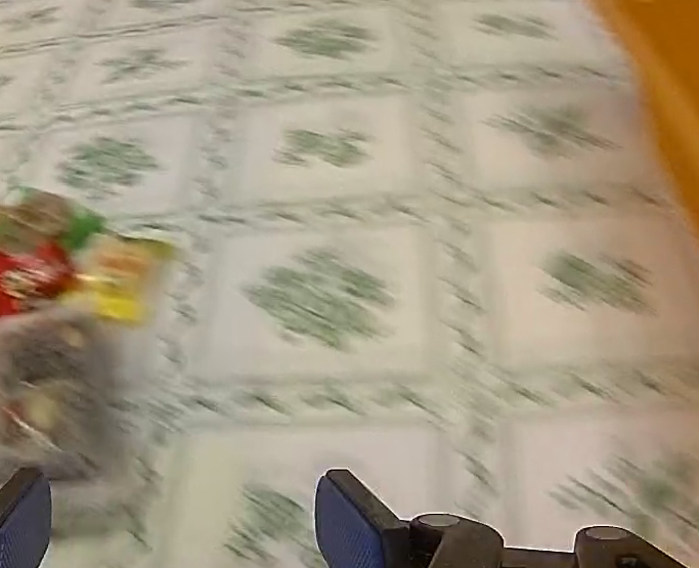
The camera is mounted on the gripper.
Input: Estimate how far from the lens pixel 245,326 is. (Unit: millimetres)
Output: ~266 mm
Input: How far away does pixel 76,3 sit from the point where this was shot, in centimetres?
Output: ~47.4 cm
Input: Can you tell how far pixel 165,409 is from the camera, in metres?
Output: ~0.245 m
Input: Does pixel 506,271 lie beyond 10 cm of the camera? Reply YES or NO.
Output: YES
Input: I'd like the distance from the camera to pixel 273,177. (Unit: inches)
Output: ~12.7 in
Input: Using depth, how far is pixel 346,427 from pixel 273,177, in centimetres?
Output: ~12.8 cm
